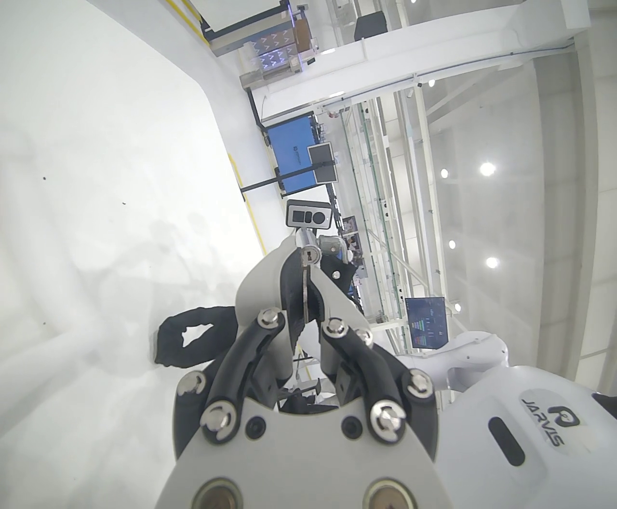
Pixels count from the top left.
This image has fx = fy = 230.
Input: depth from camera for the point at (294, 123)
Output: roughly 392.0 centimetres
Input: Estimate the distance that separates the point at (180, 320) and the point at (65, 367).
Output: roughly 11.2 centimetres
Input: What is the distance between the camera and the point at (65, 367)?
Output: roughly 17.4 centimetres
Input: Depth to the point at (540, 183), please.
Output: roughly 335.4 centimetres
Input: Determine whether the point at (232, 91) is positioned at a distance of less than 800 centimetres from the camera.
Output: yes
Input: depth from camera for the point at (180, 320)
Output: roughly 27.4 centimetres
